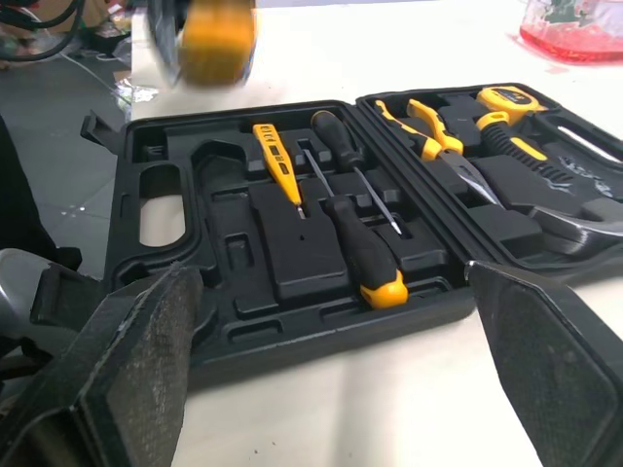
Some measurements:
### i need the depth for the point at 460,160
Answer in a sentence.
The point at 460,160 sits about 27.9 centimeters away.

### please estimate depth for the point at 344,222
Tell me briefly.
Roughly 22.4 centimeters from the viewpoint.

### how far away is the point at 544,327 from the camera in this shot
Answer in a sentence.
It's roughly 6.9 centimeters from the lens.

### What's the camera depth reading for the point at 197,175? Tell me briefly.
26.8 centimeters.

